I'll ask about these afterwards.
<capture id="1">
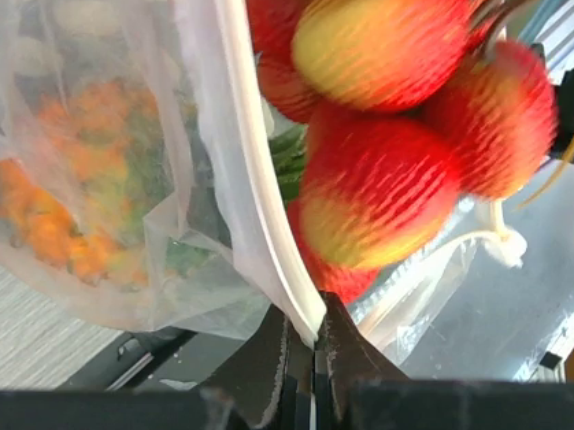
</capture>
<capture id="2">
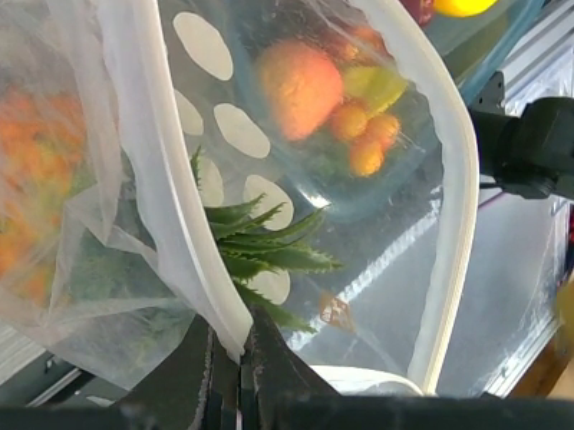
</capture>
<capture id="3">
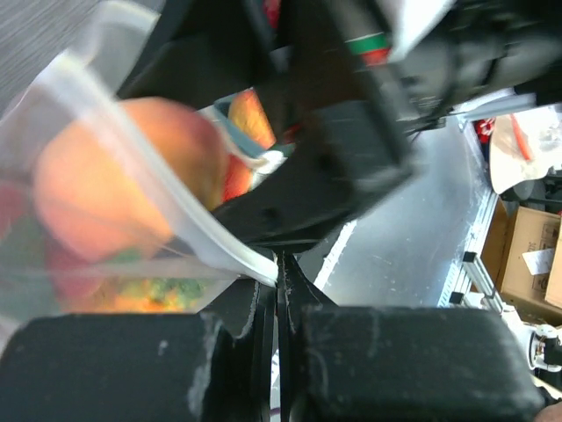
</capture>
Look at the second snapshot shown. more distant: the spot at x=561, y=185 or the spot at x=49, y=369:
the spot at x=561, y=185
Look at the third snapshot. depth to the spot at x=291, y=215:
101 mm
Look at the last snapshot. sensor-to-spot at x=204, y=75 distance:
162 mm
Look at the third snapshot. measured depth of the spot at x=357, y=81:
82 mm
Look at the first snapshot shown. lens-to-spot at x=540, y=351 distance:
832 mm
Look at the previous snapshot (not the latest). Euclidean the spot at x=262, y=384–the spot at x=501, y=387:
963 mm
